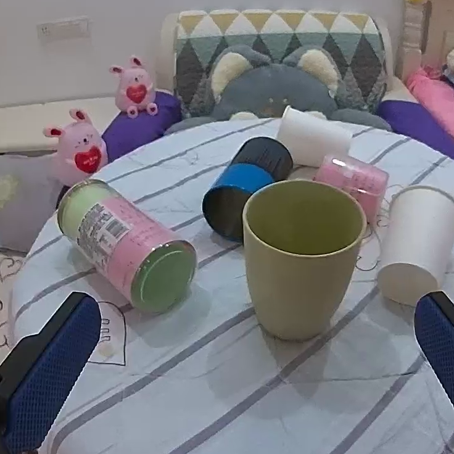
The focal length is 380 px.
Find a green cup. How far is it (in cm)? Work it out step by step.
Location: (302, 229)
Edge pixels: (304, 180), (304, 339)
Span in the image = 339 - 180 = 159 px
True span ~ 11.6 cm
Distance from the camera = focal length * true span / span in the image = 380 * 11.6 / 159 = 27.7 cm
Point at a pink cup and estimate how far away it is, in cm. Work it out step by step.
Location: (364, 182)
Edge pixels: (320, 166), (382, 200)
Span in the image = sqrt((382 - 320)**2 + (200 - 166)**2) = 71 px
True span ~ 6.9 cm
Distance from the camera = focal length * true span / span in the image = 380 * 6.9 / 71 = 36.9 cm
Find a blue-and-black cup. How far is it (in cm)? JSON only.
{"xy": [261, 162], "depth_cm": 37.5}
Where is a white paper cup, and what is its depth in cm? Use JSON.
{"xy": [425, 215], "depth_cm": 29.4}
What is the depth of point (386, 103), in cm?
105.9
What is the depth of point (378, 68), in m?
1.10
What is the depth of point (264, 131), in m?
0.56
